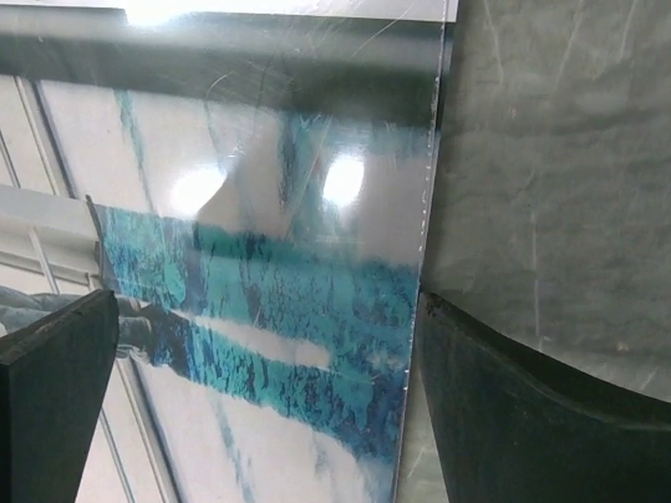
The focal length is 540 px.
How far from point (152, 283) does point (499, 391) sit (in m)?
0.12

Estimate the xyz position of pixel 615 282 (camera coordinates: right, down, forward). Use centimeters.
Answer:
(6.8, 0.7, 13.8)

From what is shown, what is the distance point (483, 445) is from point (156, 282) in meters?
0.12

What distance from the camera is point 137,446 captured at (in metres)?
0.22

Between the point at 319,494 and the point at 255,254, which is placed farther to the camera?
the point at 319,494

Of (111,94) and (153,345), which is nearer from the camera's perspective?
(111,94)

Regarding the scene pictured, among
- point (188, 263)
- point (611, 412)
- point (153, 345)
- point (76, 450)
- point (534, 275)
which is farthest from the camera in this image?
point (153, 345)

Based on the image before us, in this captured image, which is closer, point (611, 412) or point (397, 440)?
point (611, 412)

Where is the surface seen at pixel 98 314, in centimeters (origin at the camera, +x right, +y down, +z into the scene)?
(-5.9, 1.6, 12.9)

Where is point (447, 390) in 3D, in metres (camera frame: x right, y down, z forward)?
(0.024, 0.030, 0.121)

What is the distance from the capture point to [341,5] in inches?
4.86

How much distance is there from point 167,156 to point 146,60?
1.07 inches

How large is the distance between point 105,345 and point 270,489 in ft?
0.34

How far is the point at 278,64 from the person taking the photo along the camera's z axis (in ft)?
0.44

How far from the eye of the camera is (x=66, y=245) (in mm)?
180

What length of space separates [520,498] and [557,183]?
7.3 cm

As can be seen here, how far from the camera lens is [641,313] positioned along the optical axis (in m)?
0.14

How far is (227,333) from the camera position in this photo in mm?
176

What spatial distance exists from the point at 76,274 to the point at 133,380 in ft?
0.15

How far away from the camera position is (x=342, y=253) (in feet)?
0.50

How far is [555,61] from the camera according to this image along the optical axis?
0.12 m

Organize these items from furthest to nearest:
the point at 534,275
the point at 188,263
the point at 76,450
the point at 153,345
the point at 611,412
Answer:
1. the point at 153,345
2. the point at 188,263
3. the point at 534,275
4. the point at 76,450
5. the point at 611,412

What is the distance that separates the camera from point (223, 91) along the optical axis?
0.14m
